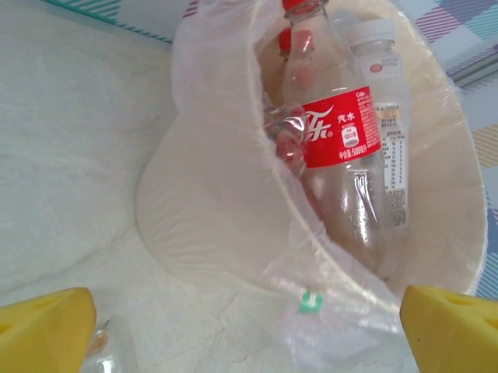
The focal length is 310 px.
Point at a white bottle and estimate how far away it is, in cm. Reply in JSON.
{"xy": [370, 39], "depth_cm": 27.6}
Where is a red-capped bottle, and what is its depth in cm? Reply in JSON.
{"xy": [324, 81], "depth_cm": 22.2}
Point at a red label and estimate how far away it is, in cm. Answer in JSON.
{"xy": [343, 135], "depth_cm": 20.7}
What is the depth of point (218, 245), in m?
0.22
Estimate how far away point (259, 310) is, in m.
0.46
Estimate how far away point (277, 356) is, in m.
0.45
